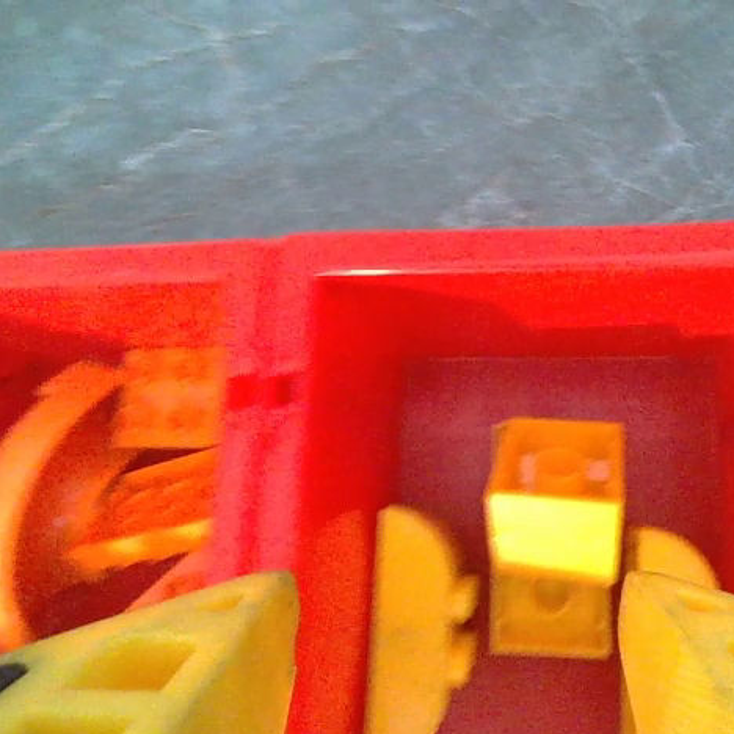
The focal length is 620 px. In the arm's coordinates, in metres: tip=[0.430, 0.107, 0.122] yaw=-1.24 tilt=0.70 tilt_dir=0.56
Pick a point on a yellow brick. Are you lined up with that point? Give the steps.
Yellow brick: at (555, 526)
Where the gripper would land, going straight down: (509, 566)
Gap right in the image ≈ 0.012 m
Gap up in the image ≈ 0.011 m
Image right, in the arm's axes = (cos(yaw), sin(yaw)) = (cos(-1.24), sin(-1.24)) = (0.325, -0.946)
Image up, in the arm's axes = (-sin(yaw), cos(yaw)) = (0.946, 0.325)
Move = gap right × image right + gap up × image up = 0.012 × (0.325, -0.946) + 0.011 × (0.946, 0.325) = (0.014, -0.008) m
New position = tip + move = (0.430, 0.107) + (0.014, -0.008) = (0.444, 0.099) m
Length of the move = √(0.014² + (-0.008)²) = 0.016 m
Lined up (within 0.02 m)? 0.016 < 0.02, so yes
